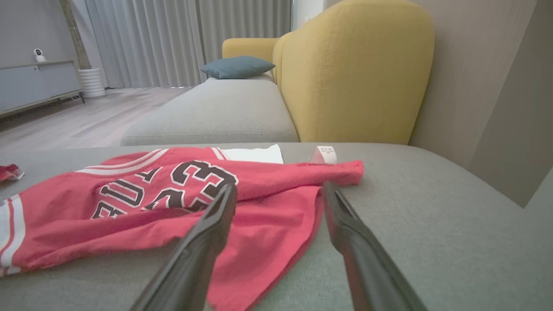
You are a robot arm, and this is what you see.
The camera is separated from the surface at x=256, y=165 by 27.4 centimeters.
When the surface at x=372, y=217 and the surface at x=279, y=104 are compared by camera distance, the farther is the surface at x=279, y=104.
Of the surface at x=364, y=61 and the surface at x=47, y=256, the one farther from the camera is the surface at x=364, y=61.
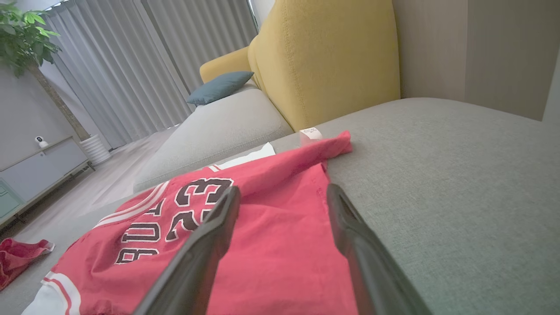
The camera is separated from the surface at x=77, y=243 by 29.4 centimeters.
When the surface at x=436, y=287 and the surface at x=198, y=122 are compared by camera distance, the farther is the surface at x=198, y=122.
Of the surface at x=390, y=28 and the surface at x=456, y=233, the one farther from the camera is the surface at x=390, y=28.
